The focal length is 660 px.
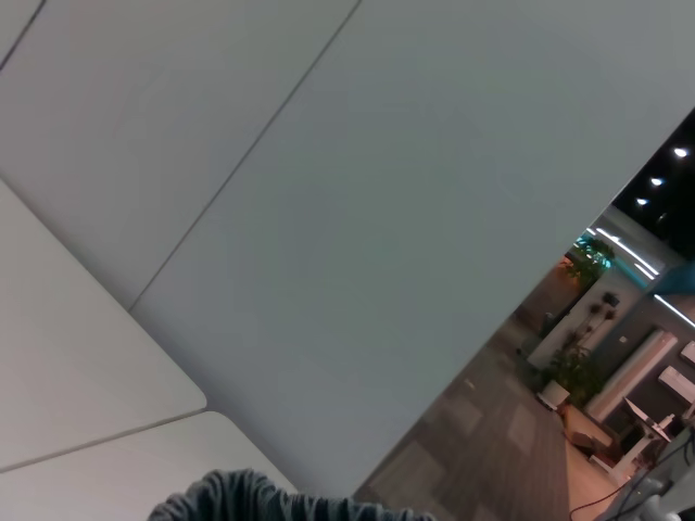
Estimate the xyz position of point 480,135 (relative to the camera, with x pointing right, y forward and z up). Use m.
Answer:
(0.160, 0.756, 0.147)

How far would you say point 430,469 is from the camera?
3.123 metres

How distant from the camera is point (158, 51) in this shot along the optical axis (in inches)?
34.85

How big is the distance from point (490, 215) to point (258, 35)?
37.0cm

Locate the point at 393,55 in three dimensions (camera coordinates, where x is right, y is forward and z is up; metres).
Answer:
(0.064, 0.789, 0.247)

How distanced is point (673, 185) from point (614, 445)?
236.8 centimetres

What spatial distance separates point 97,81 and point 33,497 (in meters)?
0.593

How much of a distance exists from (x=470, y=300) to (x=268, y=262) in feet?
0.839

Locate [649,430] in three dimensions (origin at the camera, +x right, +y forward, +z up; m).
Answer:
(2.589, 5.587, -1.395)

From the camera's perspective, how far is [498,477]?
144.54 inches

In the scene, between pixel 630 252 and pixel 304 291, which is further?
pixel 630 252

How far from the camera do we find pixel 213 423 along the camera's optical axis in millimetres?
795

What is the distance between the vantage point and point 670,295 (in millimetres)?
6316

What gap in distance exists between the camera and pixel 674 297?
631.1cm

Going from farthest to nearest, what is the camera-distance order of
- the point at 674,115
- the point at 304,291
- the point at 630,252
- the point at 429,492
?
the point at 630,252, the point at 429,492, the point at 304,291, the point at 674,115

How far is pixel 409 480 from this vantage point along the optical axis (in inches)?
112.90

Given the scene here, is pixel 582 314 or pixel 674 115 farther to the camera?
pixel 582 314

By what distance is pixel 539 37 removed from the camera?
0.738 metres

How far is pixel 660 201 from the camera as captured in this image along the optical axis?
603.7 centimetres

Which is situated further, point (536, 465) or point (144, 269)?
point (536, 465)

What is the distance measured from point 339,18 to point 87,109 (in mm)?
375

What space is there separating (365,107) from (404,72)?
61mm

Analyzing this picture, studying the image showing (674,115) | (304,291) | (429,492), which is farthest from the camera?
(429,492)
